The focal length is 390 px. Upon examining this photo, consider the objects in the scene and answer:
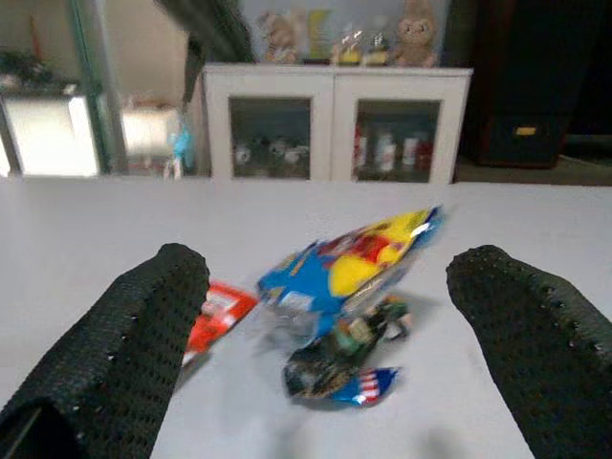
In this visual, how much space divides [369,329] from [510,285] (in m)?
0.196

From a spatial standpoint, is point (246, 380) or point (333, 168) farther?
point (333, 168)

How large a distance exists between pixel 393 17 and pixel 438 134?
0.395 m

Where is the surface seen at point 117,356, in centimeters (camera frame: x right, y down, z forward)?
(-3.0, 2.1, 6.1)

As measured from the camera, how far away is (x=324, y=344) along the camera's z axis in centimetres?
24.6

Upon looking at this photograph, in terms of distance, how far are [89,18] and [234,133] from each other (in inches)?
24.34

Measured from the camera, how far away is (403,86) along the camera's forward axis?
0.980 meters

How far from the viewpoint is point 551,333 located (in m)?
0.070

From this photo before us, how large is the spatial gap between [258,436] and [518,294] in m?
0.178

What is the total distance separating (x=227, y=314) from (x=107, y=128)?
1229 mm

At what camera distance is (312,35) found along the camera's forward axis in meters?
1.143

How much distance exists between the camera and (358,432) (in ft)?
0.694

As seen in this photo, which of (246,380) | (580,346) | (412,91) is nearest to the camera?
(580,346)

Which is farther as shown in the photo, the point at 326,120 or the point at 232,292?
the point at 326,120

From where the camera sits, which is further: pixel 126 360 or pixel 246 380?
pixel 246 380

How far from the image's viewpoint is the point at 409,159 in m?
1.064

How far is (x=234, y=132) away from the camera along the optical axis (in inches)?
40.49

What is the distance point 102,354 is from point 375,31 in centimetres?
126.2

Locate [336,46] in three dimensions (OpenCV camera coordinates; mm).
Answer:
(92, -534, 1146)

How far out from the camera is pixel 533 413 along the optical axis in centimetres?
7.6

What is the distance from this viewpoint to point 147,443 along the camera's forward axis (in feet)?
0.233

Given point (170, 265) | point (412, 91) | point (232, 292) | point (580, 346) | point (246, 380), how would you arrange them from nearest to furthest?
point (580, 346)
point (170, 265)
point (246, 380)
point (232, 292)
point (412, 91)

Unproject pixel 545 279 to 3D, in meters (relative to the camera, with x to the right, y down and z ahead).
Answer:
(0.048, 0.011, 0.077)
